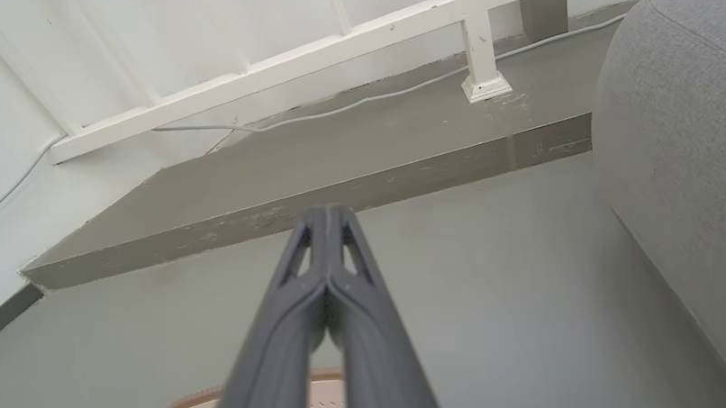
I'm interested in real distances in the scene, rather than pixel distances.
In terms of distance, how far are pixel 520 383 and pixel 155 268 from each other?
674 mm

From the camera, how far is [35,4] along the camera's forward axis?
73.2 cm

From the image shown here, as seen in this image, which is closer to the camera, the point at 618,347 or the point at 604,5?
the point at 618,347

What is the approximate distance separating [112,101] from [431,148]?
2.228 ft

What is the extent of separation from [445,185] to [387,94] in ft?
0.895

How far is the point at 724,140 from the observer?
0.306 metres

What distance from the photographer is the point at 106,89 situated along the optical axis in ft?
2.850

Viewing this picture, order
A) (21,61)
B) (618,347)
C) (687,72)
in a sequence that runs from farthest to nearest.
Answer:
1. (21,61)
2. (618,347)
3. (687,72)

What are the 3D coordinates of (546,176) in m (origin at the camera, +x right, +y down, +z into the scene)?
(0.275, -0.043, 0.703)

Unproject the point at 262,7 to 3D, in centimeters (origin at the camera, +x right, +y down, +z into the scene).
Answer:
(-21.4, -42.2, 90.9)

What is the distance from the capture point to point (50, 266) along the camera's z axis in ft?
2.795

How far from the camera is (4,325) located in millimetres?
859

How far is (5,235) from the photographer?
816mm

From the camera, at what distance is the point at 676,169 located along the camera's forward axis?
0.354m

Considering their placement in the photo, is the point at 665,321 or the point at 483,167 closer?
the point at 665,321

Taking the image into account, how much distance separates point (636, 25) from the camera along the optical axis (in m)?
0.398

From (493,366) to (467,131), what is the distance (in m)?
0.370

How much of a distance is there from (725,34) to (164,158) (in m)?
0.993

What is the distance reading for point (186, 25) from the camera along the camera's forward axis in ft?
3.001

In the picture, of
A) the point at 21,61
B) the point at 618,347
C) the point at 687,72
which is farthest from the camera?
the point at 21,61

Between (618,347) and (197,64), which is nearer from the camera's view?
(618,347)

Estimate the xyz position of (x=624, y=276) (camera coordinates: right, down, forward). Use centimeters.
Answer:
(30.3, 8.4, 55.2)

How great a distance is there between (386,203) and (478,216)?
157mm
